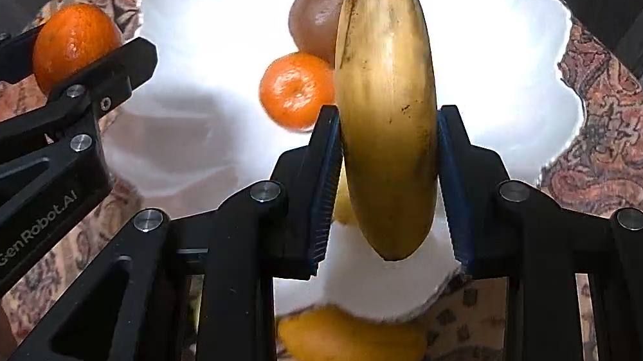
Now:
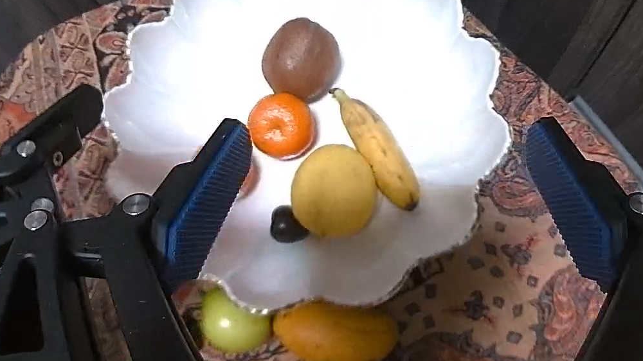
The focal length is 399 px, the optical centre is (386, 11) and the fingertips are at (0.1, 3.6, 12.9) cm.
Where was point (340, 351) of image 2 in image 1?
out of view
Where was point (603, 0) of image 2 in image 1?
out of view
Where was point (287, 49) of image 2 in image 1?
[318, 1]
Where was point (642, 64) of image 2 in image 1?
out of view
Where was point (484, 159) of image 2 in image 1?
[551, 141]
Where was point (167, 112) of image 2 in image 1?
[178, 70]
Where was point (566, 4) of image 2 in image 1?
out of view
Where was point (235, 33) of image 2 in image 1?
out of view
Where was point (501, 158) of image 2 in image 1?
[570, 141]
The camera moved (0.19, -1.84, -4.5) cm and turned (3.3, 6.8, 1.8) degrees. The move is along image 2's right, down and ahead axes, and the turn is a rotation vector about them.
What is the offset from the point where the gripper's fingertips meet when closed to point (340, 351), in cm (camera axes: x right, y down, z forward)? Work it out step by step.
In image 1: out of view, so can't triangulate
Estimated depth ≈ 16.8 cm
Right of the camera ≈ -2.7 cm
Down from the camera ≈ 19.8 cm
From the fingertips = (right, down, depth) - fingertips = (-2.7, 19.8, 16.8) - (0.1, 3.6, 12.9) = (-2.8, 16.2, 3.9) cm
Between the fingers? no
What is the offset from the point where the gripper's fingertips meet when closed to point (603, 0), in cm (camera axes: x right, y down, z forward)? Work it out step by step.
In image 1: out of view, so can't triangulate
Estimated depth ≈ 29.0 cm
Right of the camera ≈ 17.6 cm
Down from the camera ≈ -0.9 cm
From the fingertips = (right, down, depth) - fingertips = (17.6, -0.9, 29.0) - (0.1, 3.6, 12.9) = (17.5, -4.5, 16.1) cm
Between the fingers? no
